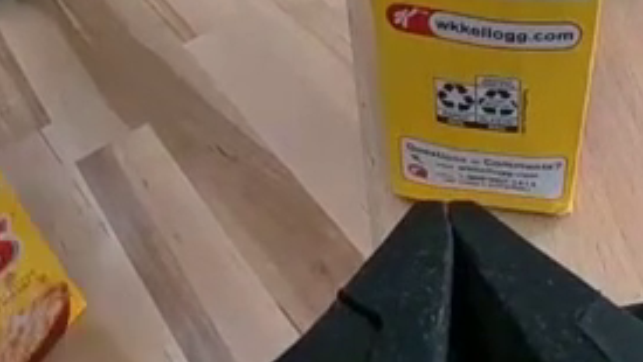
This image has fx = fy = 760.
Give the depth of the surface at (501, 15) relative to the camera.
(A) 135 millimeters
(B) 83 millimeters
A

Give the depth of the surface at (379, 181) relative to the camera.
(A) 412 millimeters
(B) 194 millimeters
B

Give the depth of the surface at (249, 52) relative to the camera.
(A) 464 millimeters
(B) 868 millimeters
A

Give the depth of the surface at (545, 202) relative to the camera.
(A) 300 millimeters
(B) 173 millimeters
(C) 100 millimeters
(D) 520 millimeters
B

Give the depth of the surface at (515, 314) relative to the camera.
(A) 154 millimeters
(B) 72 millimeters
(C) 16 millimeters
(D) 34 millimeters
B

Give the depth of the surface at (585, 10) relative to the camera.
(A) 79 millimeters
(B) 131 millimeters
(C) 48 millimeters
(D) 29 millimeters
B

